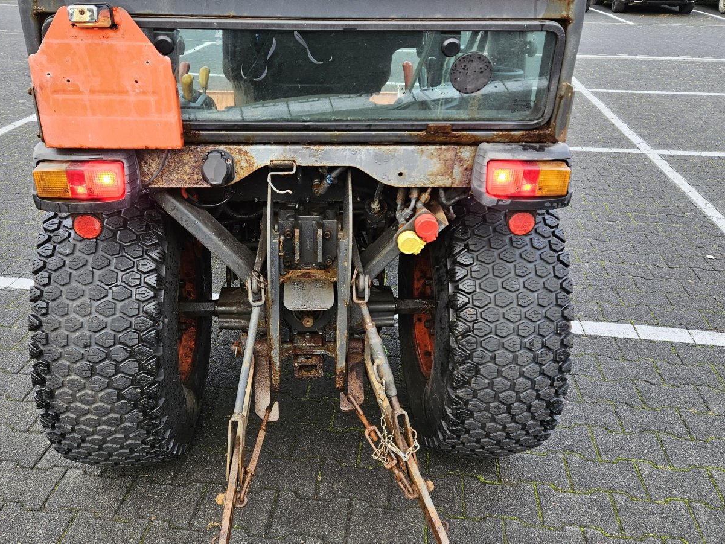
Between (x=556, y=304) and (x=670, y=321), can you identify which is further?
(x=670, y=321)

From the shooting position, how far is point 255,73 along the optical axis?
6.84 ft

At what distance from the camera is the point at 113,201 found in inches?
81.0

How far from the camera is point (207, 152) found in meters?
2.14

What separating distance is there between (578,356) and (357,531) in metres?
1.85

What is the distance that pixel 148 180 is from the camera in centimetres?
214

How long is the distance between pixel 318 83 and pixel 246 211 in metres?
0.84

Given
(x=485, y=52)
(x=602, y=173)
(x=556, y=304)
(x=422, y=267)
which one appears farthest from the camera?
(x=602, y=173)

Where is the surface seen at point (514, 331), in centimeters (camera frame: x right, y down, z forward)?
(57, 22, 243)

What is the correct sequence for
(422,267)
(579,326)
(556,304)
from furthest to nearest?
(579,326)
(422,267)
(556,304)

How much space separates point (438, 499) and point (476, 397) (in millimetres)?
563

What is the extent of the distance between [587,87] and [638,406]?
27.1ft

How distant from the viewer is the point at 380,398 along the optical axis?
2.27 metres

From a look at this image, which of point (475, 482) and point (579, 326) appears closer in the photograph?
point (475, 482)

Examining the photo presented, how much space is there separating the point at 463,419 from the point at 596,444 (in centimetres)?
94

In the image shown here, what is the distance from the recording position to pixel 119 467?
8.91 feet

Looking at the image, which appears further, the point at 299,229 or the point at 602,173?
the point at 602,173

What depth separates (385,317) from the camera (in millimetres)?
2749

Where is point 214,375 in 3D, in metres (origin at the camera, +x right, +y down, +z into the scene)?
(-0.81, 0.57, 3.45)

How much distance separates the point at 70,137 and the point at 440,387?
65.6 inches

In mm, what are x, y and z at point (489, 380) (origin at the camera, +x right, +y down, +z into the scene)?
(481, 414, 2459)

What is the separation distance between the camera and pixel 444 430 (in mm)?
2640

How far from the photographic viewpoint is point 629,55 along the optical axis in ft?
41.5
